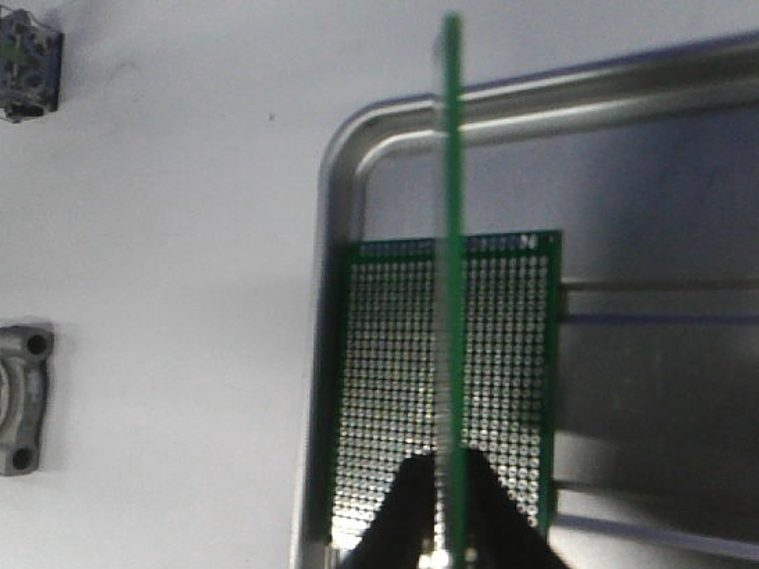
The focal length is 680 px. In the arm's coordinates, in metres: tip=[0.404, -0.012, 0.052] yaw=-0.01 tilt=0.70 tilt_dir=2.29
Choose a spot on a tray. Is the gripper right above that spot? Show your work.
Tray: pixel (712, 97)
Spot straight below the gripper: (522, 482)
Gap right in the image ~ 0.044 m
Gap up in the image ~ 0.076 m
Image right, in the arm's axes = (cos(yaw), sin(yaw)) = (cos(-0.01), sin(-0.01)) = (1.000, -0.010)
Image up, in the arm's axes = (-sin(yaw), cos(yaw)) = (0.010, 1.000)
Move = gap right * image right + gap up * image up = 0.044 * (1.000, -0.010) + 0.076 * (0.010, 1.000) = (0.045, 0.076) m
Target = tip + move = (0.404, -0.012) + (0.045, 0.076) = (0.449, 0.064) m
Length of the move = sqrt(0.045**2 + 0.076**2) = 0.088 m
Lined up (within 0.02 m)? 0.088 >= 0.02, so no
